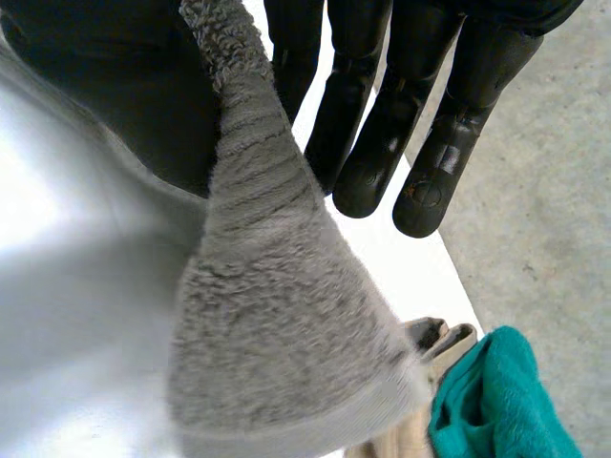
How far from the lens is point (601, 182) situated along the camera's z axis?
1.699 ft

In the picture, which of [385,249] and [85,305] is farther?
[385,249]

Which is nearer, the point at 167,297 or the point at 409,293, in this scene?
the point at 167,297

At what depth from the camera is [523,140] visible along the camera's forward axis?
1.858 feet

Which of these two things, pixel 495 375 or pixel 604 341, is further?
pixel 604 341

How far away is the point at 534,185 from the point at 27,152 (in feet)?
2.036

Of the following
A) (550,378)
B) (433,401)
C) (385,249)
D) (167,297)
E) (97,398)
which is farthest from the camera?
(550,378)

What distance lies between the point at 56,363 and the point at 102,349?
0.073 feet

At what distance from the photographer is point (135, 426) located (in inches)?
7.98

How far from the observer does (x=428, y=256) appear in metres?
0.582

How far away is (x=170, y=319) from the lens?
240 mm

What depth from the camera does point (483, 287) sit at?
63.5cm

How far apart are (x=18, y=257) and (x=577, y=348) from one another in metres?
0.699

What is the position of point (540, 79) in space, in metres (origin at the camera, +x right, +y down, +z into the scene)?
(0.347, -0.213, 0.542)

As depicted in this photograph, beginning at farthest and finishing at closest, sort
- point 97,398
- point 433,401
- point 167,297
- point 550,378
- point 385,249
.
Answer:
point 550,378 → point 385,249 → point 433,401 → point 167,297 → point 97,398

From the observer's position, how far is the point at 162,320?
236 mm

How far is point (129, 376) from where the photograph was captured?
0.210m

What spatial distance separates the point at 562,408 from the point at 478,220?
324 millimetres

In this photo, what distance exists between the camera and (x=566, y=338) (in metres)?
0.572

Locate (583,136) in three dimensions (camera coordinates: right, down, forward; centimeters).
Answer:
(39.5, -12.5, 52.2)

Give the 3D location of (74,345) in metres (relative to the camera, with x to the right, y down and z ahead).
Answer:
(-0.120, 0.063, 0.196)

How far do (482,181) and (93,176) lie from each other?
568mm

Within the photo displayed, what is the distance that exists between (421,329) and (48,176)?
383 mm
